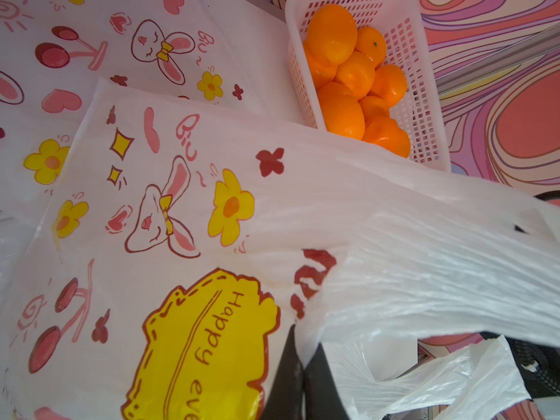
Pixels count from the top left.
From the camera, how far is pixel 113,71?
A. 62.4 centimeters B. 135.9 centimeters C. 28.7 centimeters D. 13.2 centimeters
C. 28.7 centimeters
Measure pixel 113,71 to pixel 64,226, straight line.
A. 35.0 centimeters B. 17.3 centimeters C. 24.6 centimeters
B. 17.3 centimeters
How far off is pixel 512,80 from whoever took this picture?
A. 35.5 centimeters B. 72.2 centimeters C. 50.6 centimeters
C. 50.6 centimeters
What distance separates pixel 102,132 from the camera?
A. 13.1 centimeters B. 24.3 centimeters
B. 24.3 centimeters
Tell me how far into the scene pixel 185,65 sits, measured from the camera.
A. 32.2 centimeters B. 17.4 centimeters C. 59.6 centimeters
A. 32.2 centimeters
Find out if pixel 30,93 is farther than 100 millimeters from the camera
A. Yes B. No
A. Yes
